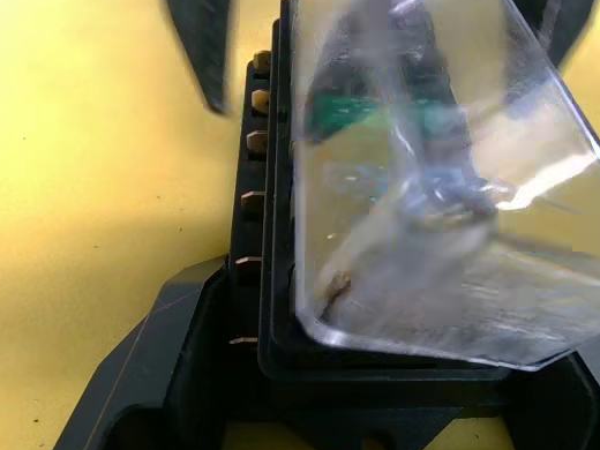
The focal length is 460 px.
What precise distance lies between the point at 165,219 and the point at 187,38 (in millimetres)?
40

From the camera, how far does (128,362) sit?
6.1cm

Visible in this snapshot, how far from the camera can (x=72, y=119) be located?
0.129 m

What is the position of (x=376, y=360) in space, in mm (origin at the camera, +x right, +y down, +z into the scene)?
(11, 19, 65)

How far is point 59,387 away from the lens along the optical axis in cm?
8.3

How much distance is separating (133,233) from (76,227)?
1.4cm

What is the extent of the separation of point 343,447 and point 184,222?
0.199 feet

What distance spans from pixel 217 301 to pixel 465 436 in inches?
2.01

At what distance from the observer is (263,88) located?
108 millimetres

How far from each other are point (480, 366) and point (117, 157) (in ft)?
0.325

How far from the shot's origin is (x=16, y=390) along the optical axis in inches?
3.28

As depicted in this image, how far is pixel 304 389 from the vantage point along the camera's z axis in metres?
0.066

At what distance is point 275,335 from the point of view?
0.063 metres

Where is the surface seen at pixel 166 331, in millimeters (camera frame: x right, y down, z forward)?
(-19, 15, 64)

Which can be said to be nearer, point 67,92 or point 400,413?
point 400,413

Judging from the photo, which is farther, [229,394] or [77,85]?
[77,85]

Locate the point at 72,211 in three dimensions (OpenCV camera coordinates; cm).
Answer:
(-5.4, -0.3, 10.9)

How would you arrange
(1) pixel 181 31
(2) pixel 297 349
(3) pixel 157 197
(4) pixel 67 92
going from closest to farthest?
1. (2) pixel 297 349
2. (1) pixel 181 31
3. (3) pixel 157 197
4. (4) pixel 67 92

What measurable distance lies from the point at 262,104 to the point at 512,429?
0.269 ft

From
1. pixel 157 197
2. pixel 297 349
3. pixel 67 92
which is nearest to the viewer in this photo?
pixel 297 349

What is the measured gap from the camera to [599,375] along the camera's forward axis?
0.059m

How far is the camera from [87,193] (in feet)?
0.368

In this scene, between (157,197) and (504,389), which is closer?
(504,389)
